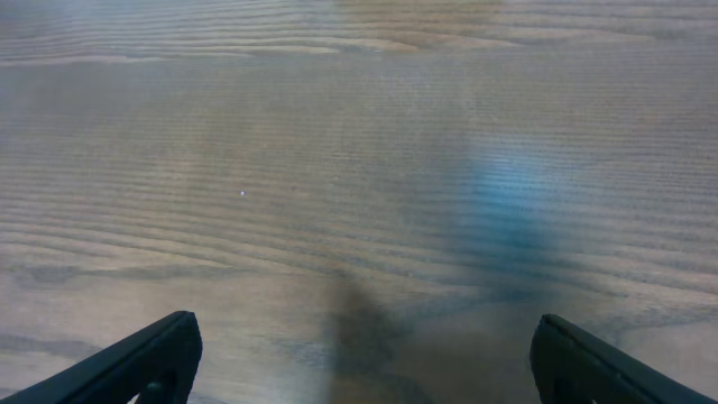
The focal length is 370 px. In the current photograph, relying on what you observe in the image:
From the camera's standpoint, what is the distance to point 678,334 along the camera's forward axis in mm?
158

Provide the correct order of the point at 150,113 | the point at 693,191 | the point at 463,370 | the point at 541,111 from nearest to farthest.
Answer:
1. the point at 463,370
2. the point at 693,191
3. the point at 541,111
4. the point at 150,113

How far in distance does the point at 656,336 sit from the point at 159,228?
0.892ft

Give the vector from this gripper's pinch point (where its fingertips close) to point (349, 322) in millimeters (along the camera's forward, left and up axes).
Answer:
(88, 5, -27)

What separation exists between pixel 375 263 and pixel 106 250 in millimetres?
172

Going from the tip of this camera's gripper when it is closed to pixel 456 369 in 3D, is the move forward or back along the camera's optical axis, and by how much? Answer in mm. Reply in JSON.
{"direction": "forward", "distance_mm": 70}

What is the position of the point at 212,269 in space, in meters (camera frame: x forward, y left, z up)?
(0.210, 0.086, -0.039)

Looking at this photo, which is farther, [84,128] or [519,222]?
[84,128]

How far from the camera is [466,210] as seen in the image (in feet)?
0.669

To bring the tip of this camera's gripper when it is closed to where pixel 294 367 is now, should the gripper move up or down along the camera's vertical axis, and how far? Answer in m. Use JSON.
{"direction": "down", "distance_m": 0.046}

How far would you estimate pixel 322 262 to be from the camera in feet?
0.662

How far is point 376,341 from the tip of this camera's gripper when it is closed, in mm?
89

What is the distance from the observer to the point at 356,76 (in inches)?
10.64

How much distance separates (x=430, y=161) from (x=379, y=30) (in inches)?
5.33

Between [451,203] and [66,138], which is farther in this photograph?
[66,138]

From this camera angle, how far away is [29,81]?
0.336 m

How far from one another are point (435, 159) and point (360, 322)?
0.347ft

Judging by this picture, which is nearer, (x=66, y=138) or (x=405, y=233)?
(x=405, y=233)

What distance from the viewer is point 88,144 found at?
0.920ft

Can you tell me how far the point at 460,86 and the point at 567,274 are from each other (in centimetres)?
13.9

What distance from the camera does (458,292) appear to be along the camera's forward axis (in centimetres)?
18.2

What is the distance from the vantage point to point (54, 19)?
0.386m

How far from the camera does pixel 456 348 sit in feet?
0.557

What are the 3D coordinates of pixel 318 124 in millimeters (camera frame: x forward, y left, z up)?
(253, 30, 55)

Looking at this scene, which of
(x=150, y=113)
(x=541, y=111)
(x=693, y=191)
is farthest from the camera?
(x=150, y=113)

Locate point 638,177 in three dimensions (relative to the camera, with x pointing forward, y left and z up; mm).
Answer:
(197, -152, 14)

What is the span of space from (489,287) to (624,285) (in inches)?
2.44
